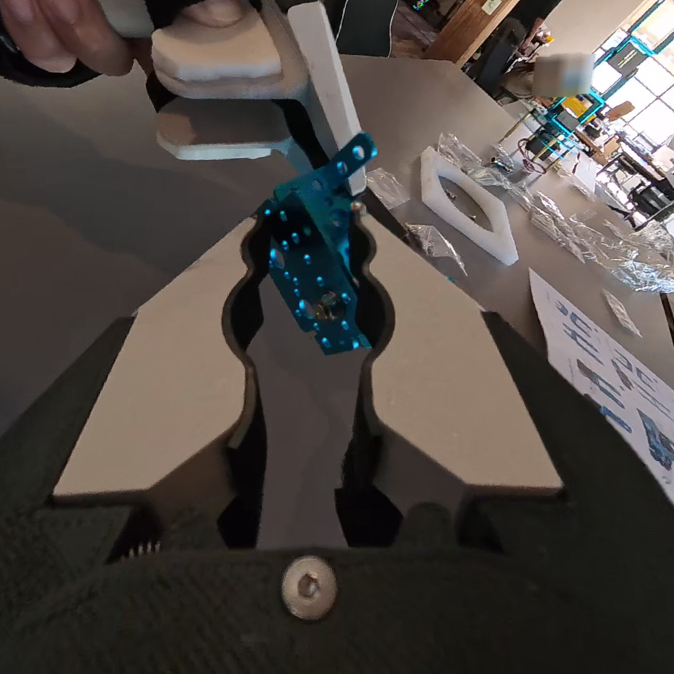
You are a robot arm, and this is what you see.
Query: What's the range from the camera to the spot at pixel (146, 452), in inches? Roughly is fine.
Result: around 3 in
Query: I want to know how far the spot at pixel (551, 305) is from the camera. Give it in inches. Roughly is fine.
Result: around 19 in
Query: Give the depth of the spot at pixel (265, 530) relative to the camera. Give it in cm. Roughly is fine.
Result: around 19 cm
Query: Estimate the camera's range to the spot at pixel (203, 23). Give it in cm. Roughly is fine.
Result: around 14 cm
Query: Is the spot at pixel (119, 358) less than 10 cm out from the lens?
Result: yes
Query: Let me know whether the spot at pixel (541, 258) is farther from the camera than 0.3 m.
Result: yes
